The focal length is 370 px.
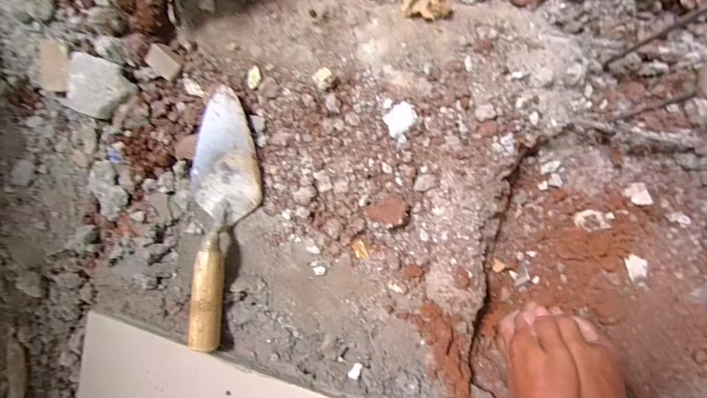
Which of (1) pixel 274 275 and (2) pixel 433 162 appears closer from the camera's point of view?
(2) pixel 433 162

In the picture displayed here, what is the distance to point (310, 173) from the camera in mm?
443

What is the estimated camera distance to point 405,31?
1.302 feet

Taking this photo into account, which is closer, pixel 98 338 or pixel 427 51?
pixel 427 51

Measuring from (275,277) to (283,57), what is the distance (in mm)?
269

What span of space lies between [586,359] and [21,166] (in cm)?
74.7

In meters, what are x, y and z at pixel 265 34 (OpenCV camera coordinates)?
(-0.107, -0.200, 0.447)

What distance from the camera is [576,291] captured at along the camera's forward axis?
1.406 ft

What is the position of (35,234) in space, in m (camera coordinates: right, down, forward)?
(-0.455, 0.051, 0.529)

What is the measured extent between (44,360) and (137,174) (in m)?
0.348

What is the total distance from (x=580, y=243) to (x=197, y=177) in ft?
1.541

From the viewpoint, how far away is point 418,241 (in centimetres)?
41.5

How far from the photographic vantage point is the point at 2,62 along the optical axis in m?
0.512

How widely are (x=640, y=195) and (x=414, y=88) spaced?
0.932 ft

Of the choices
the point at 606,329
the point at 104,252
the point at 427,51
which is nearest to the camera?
the point at 427,51

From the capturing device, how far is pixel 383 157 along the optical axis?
1.365 ft

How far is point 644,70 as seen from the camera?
41.4cm

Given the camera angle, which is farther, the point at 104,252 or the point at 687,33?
the point at 104,252

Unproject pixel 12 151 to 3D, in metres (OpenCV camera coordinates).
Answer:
(-0.490, -0.069, 0.531)

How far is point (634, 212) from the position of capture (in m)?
0.420

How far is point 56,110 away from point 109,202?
0.511ft

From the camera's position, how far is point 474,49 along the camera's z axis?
1.272 ft

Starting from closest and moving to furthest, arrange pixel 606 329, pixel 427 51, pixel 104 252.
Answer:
pixel 427 51, pixel 606 329, pixel 104 252
